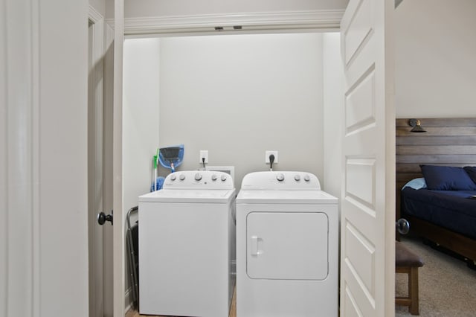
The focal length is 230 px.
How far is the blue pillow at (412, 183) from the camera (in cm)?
340.4
